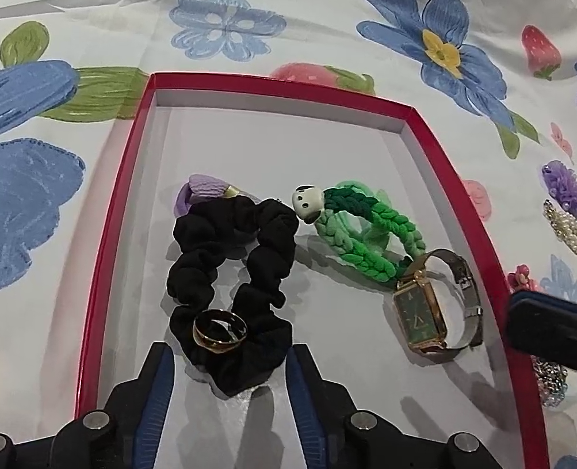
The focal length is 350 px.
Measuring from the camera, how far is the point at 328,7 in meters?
0.360

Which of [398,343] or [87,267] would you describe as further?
[398,343]

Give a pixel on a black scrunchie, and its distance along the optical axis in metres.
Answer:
(232, 266), 0.170 metres

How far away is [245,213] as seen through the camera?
16.2 cm

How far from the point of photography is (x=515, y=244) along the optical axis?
0.257 m

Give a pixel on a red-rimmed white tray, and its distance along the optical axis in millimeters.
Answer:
[131,162], 178 millimeters

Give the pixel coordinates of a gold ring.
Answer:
(220, 333)

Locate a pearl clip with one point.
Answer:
(565, 225)

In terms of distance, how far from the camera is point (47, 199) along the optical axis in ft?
0.512

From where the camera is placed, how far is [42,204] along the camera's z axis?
15.4cm

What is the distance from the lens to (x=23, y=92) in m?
0.187

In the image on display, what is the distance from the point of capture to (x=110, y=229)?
0.471 feet

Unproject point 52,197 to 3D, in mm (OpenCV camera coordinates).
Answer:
(-124, -22, 158)

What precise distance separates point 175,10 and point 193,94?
133mm

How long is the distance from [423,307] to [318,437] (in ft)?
0.351

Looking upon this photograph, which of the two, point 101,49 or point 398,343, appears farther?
point 101,49

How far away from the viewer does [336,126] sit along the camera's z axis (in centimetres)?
26.8

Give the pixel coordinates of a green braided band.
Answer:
[367, 237]

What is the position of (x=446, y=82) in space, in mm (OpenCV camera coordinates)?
(200, -187, 380)

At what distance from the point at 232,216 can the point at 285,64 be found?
0.653ft

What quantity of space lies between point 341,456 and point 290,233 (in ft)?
0.357
